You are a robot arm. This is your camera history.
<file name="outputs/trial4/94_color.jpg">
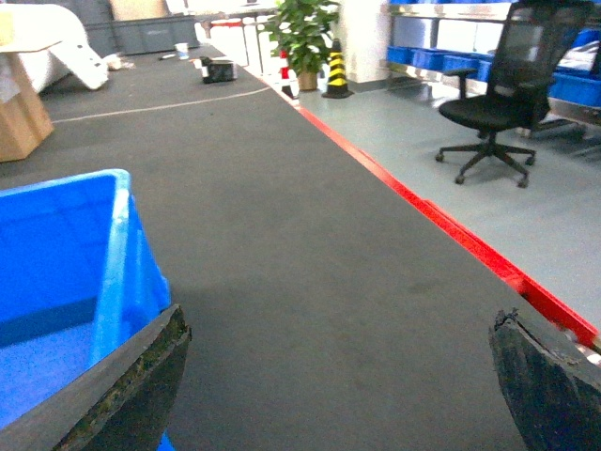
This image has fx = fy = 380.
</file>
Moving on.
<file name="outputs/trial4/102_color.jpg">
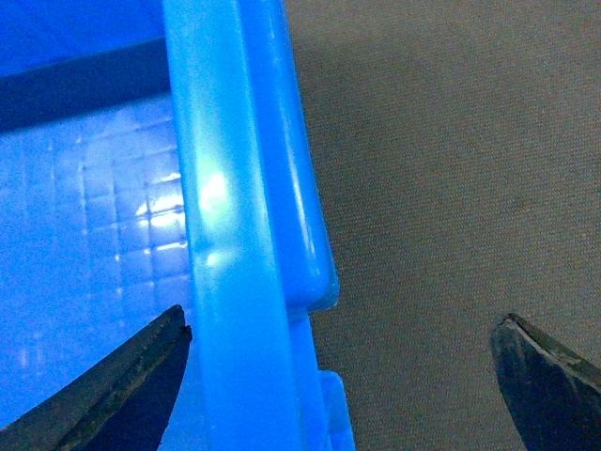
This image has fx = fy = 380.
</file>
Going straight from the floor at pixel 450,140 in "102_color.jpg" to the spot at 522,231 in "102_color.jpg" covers 7.2 cm.
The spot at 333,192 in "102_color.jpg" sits 24.4 cm from the camera.
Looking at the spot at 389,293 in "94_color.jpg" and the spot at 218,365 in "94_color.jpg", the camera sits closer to the spot at 218,365 in "94_color.jpg".
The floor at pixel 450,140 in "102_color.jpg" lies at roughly 24.4 cm from the camera.
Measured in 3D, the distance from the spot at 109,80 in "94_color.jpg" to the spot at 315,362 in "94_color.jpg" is 198.8 cm.
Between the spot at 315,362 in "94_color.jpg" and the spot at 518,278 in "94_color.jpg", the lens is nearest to the spot at 315,362 in "94_color.jpg".
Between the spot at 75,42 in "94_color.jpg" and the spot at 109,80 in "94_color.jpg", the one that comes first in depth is the spot at 75,42 in "94_color.jpg".
